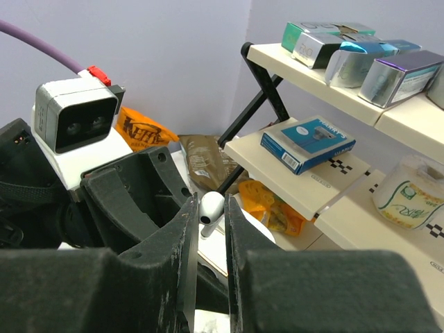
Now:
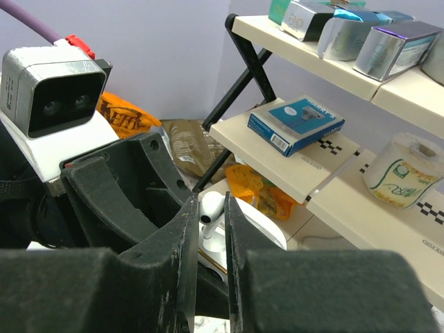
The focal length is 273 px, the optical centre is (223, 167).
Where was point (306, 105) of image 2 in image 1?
[318, 125]
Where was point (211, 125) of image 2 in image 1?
[226, 143]
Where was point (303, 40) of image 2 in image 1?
[312, 67]
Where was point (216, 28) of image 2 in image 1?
[234, 50]
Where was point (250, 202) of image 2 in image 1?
[261, 217]
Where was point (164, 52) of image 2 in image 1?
[184, 72]
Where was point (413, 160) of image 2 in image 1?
[420, 182]
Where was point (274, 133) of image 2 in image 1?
[285, 152]
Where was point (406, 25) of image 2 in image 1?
[411, 55]
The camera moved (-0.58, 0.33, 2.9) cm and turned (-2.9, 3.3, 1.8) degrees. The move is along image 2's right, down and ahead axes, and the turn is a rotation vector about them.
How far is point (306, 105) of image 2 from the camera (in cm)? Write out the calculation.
In image 1: (318, 125)
Lens distortion: small
With the camera's turn undone = (318, 125) rotated by (2.9, -3.3, -1.8) degrees = (300, 109)
Parallax in x = 300 - 306 = -6 px, too small to triangulate
Depth by eye ≈ 62.1 cm
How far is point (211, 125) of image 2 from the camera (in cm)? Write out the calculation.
In image 1: (226, 143)
Lens distortion: small
With the camera's turn undone = (226, 143) rotated by (2.9, -3.3, -1.8) degrees = (209, 129)
Parallax in y = 129 - 125 = 4 px, too small to triangulate
Depth by eye ≈ 54.1 cm
